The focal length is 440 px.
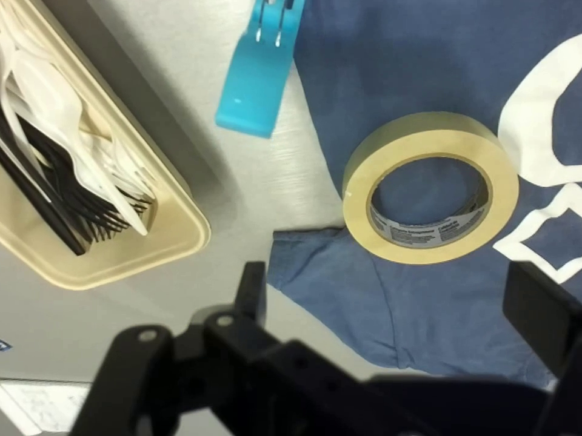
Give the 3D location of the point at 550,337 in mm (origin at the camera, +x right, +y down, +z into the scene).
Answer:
(76, 35, 130)

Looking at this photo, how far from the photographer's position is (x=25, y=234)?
13.11 inches

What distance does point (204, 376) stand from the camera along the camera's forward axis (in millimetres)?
115

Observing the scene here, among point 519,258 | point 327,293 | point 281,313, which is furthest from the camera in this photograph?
point 281,313

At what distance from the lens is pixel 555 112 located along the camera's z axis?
0.886ft

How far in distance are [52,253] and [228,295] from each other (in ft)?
0.504

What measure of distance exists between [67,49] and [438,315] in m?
0.357

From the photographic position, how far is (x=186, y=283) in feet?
1.363

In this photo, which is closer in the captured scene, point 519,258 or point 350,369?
point 519,258

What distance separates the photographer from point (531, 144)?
28.6 cm

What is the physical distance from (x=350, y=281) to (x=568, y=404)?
1.027 ft

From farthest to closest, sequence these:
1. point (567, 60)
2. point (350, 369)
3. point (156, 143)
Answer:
point (350, 369) > point (156, 143) > point (567, 60)

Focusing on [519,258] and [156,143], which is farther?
[519,258]

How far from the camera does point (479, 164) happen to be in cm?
27.4

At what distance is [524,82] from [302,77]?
0.131 metres

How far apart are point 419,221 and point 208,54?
0.193 meters

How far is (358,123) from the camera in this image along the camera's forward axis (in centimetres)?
29.0

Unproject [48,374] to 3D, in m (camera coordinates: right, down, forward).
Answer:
(-0.297, 0.193, 0.551)

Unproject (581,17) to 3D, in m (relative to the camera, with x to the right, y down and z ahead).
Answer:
(0.154, -0.107, 0.235)

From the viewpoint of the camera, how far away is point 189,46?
271 mm

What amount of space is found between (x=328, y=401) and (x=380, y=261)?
0.297 meters

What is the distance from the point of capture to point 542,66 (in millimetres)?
253

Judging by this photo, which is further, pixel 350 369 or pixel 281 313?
pixel 350 369
